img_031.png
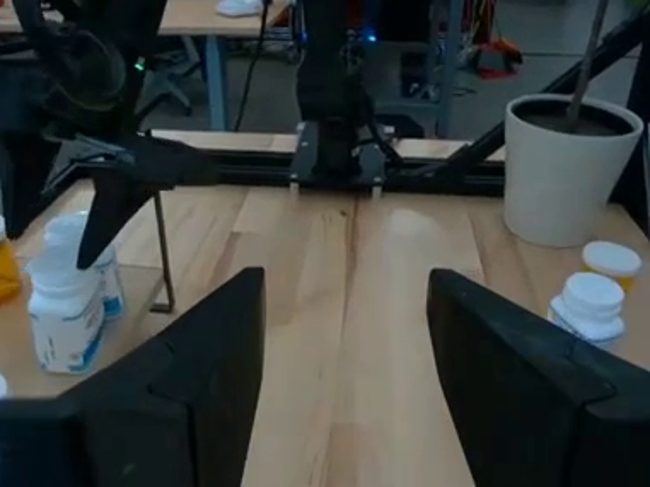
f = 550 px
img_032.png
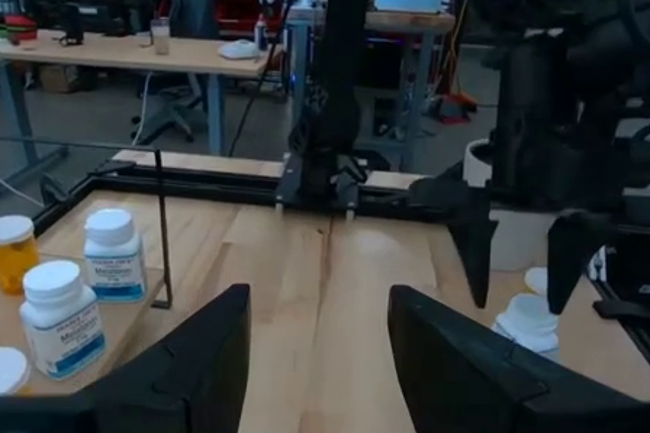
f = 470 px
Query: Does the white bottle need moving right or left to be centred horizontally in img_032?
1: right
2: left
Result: 1
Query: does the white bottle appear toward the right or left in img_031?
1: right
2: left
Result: 2
